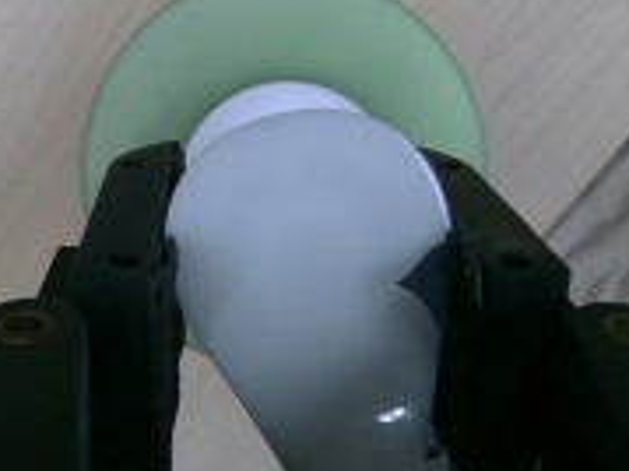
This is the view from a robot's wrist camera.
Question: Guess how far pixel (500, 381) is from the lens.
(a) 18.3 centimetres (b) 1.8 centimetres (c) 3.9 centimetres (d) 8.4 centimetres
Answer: (d) 8.4 centimetres

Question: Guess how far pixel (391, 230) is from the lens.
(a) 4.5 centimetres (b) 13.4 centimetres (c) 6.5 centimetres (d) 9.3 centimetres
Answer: (d) 9.3 centimetres

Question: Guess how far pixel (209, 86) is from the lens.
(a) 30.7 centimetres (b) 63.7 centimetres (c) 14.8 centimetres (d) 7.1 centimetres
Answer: (c) 14.8 centimetres

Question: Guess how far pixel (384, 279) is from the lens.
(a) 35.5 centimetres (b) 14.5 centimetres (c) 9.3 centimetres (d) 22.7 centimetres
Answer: (c) 9.3 centimetres

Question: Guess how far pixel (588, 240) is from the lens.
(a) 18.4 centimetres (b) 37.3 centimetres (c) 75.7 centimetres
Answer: (b) 37.3 centimetres

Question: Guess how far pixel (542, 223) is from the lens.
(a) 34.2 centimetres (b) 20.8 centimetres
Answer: (a) 34.2 centimetres

